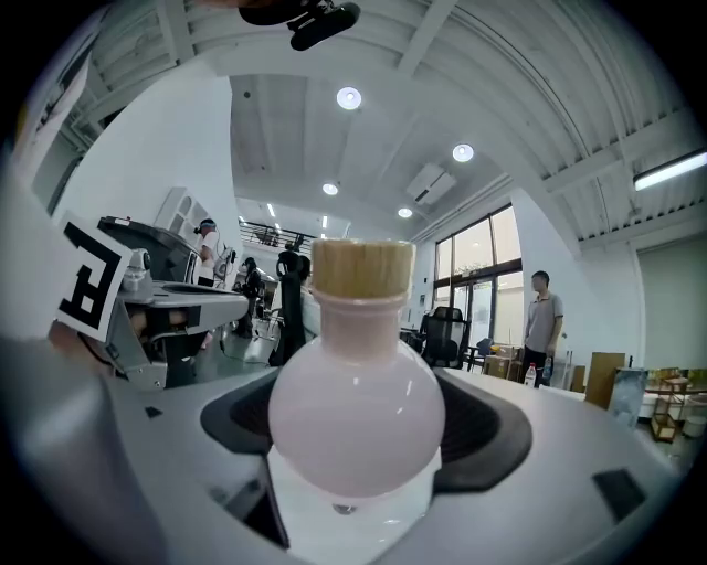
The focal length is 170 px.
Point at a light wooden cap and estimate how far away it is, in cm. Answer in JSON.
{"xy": [347, 267], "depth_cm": 6.3}
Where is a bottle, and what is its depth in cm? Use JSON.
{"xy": [357, 406], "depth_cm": 5.8}
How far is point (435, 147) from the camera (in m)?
3.540
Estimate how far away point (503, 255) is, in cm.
354.9
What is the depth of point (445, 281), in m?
5.528
